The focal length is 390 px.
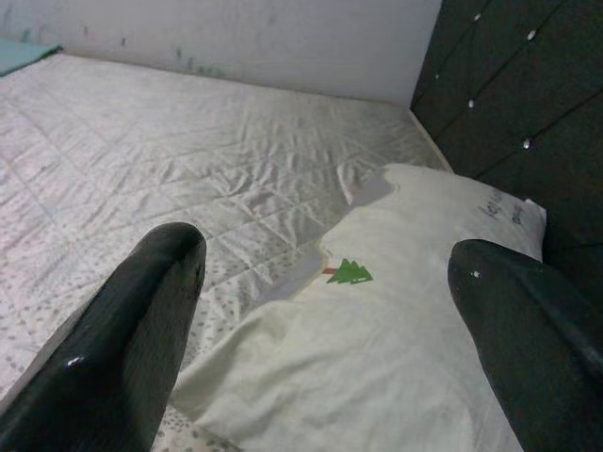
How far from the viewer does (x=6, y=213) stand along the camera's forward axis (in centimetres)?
61.3

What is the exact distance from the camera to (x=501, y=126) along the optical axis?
829mm

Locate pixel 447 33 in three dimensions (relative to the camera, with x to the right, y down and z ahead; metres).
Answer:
(0.408, -0.568, 1.133)

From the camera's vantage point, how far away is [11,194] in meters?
0.653

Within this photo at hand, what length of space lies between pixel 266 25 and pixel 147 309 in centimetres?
134.8

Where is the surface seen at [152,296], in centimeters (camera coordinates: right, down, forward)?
(-2.8, 1.2, 6.8)

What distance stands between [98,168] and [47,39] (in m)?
0.825

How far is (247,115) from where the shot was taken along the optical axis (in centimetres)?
109.3

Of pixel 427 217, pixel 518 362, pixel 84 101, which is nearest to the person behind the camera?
pixel 518 362

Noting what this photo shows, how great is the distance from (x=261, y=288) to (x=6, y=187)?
0.490 meters

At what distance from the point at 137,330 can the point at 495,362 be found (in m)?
0.072

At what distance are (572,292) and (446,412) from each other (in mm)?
291

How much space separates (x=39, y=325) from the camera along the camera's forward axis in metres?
0.469

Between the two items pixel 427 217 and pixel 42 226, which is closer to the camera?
pixel 427 217

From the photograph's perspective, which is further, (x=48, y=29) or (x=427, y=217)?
(x=48, y=29)

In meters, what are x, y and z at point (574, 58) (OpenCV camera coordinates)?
(0.450, -0.284, 0.656)

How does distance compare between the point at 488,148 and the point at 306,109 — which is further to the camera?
the point at 306,109

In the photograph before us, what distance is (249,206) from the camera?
2.432ft

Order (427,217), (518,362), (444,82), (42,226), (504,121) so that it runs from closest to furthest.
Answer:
(518,362) → (427,217) → (42,226) → (504,121) → (444,82)

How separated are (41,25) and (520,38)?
1.386m

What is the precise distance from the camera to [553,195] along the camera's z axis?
2.193 feet

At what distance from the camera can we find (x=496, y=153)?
83.8 centimetres

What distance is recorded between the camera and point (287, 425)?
34.5cm
